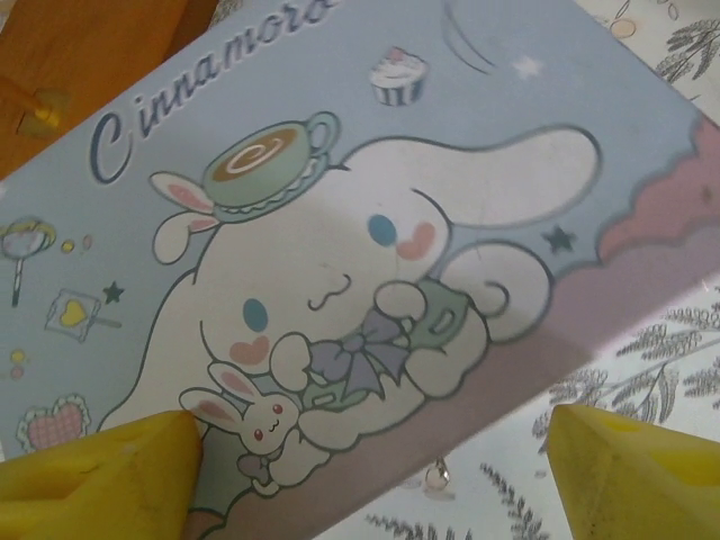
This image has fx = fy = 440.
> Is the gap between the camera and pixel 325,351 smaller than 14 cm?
Yes
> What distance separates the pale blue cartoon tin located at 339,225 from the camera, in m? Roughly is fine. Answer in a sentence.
The pale blue cartoon tin located at 339,225 has a depth from the camera of 0.09 m.
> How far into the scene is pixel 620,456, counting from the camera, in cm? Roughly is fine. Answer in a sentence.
The camera is separated from pixel 620,456 by 7 cm.
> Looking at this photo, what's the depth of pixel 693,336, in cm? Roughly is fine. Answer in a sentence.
The distance between the lens and pixel 693,336 is 14 cm.
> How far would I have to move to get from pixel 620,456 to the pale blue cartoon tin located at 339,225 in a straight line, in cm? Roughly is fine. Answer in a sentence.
A string stretched from pixel 620,456 to the pale blue cartoon tin located at 339,225 would measure 7 cm.
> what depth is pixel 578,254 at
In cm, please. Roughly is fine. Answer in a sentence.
In this image, the depth of pixel 578,254 is roughly 8 cm.
